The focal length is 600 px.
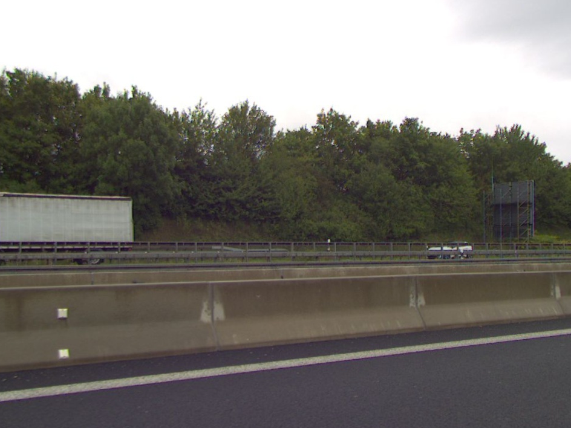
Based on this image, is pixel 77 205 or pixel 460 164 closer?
pixel 77 205

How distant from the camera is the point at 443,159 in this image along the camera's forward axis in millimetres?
65734

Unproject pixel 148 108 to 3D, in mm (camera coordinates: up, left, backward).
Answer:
(7308, 9866, -42455)

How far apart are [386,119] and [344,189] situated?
1172 cm

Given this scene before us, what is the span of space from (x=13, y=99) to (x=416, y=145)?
134ft

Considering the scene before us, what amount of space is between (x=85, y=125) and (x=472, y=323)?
37.1 meters

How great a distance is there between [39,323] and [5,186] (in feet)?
122

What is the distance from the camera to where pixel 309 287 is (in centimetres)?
825

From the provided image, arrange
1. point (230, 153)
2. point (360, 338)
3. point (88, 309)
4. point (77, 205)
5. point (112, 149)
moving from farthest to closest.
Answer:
point (230, 153) > point (112, 149) > point (77, 205) > point (360, 338) > point (88, 309)

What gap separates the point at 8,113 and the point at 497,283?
41326 mm

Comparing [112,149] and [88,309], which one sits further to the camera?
[112,149]

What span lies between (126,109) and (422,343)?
123 ft

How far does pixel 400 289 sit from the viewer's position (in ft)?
30.2

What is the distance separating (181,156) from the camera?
49962 mm

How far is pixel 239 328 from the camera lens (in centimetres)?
750

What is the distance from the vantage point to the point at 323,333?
319 inches

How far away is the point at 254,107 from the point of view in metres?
55.6

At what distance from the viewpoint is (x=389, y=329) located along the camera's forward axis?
8.76m

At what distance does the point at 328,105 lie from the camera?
6324cm

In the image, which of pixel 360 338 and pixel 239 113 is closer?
pixel 360 338

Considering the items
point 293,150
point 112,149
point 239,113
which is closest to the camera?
point 112,149

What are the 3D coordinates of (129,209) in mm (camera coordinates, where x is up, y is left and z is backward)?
(271, 9277, -34769)

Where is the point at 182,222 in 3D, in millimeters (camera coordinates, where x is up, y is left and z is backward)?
(-617, 8300, -47661)
